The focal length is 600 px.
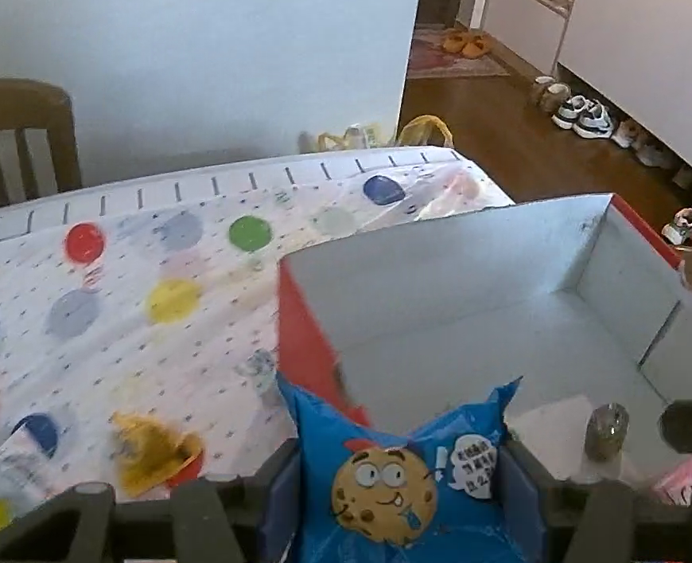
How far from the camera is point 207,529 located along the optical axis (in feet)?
0.27

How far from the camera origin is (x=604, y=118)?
85.33 inches

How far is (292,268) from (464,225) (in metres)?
0.12

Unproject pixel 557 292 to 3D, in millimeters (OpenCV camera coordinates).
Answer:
(180, 9, 487)

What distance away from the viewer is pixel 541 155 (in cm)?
210.7

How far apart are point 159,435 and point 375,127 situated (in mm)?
1167

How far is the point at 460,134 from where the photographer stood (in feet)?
7.07

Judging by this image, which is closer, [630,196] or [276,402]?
[276,402]

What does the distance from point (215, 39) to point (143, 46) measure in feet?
0.47

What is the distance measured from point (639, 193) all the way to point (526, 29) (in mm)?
1031

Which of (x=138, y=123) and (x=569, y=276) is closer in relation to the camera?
(x=569, y=276)

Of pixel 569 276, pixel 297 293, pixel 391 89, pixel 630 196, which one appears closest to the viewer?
pixel 297 293

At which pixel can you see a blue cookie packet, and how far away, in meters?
[397, 490], 0.129 meters

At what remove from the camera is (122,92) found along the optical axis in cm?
108.8

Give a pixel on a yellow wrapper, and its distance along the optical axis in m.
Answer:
(154, 454), 0.335 m

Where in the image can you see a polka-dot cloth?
[23, 291]

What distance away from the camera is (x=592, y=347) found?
1.468 feet

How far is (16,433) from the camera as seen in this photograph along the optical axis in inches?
13.71

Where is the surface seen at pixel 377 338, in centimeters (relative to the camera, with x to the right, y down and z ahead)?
(2.3, 4.2, 43.3)

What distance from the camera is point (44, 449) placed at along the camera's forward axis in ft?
1.14
